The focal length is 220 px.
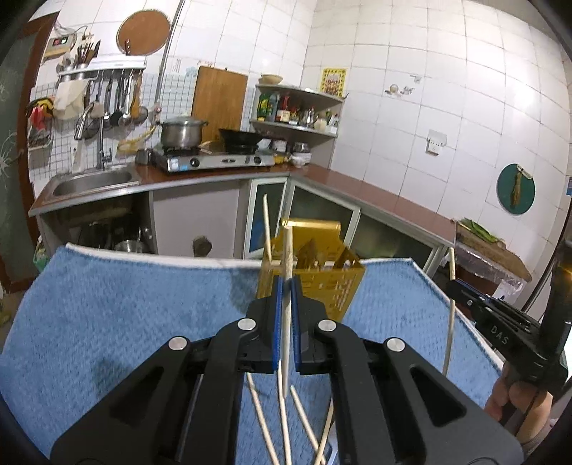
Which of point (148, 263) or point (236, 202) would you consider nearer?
point (148, 263)

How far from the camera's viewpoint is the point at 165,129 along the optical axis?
3.170 ft

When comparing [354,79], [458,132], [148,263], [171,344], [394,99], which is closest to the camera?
[171,344]

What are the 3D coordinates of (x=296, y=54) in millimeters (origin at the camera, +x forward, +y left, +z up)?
(1653, -109, 1680)

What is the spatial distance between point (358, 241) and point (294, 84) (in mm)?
1612

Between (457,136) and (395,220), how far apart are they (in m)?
0.87

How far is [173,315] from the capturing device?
0.32 metres

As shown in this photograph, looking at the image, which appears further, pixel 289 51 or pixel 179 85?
pixel 289 51

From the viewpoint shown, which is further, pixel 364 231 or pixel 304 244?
pixel 364 231

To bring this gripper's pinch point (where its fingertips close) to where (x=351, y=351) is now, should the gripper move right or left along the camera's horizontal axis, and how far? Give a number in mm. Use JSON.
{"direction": "right", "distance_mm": 22}

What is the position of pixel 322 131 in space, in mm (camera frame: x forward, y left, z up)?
(1651, -296, 785)

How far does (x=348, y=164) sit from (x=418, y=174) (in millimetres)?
604

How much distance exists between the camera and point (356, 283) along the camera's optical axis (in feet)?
1.10

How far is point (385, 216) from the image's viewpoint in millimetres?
1060

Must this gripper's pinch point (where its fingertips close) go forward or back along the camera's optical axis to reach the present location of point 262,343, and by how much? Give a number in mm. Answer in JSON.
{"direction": "back", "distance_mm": 59}

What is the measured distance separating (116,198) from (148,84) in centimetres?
78.6

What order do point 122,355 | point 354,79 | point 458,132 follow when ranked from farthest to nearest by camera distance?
point 354,79
point 458,132
point 122,355

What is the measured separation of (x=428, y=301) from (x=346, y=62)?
1.94 metres

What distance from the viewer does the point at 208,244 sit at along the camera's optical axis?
1.29 meters

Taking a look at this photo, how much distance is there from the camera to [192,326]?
1.017ft

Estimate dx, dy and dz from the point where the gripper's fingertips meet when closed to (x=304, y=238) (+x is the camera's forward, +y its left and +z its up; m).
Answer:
(0.229, -0.030, 0.018)

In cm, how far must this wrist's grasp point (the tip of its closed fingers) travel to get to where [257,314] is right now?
4.4

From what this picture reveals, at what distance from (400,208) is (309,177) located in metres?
0.61

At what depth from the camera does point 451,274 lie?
0.19 m

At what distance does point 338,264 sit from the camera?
0.40 m

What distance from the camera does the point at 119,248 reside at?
986 mm

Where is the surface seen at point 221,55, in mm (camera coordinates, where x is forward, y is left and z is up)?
(1210, 476, 1276)
